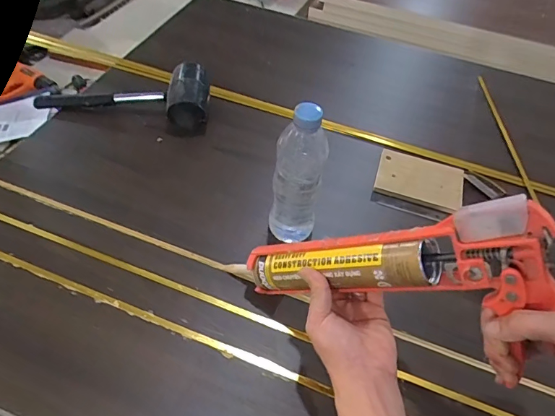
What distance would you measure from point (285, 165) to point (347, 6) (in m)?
1.51

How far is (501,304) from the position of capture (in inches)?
14.77

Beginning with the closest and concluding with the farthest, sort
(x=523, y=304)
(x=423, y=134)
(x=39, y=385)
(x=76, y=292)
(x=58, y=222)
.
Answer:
(x=523, y=304) < (x=39, y=385) < (x=76, y=292) < (x=58, y=222) < (x=423, y=134)

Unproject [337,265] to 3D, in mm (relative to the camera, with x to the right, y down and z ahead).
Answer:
(62, 60, 443)

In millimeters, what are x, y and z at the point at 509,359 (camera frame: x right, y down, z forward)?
(210, 137, 385)

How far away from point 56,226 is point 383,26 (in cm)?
163.4

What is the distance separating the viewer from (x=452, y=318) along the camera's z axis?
0.54 meters

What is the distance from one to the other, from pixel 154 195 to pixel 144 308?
18.3 centimetres

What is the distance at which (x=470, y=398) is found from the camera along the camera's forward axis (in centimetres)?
48.6

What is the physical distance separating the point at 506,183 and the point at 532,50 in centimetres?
135.3

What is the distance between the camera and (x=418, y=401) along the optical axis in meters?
0.48

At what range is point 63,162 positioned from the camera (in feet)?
2.18

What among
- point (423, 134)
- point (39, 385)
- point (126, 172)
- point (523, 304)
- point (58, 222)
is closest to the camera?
point (523, 304)

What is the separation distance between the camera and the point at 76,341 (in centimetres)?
49.5

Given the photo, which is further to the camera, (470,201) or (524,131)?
(524,131)

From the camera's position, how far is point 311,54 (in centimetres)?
89.0

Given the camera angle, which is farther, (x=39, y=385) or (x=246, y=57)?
(x=246, y=57)

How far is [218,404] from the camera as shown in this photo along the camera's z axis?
1.523 feet

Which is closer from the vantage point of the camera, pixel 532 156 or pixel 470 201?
pixel 470 201

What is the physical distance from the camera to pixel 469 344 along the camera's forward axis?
535 millimetres

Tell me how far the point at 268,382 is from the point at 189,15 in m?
0.85

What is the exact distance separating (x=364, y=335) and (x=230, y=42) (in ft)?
2.47

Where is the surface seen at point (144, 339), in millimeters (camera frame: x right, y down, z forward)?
(-158, 156, 501)
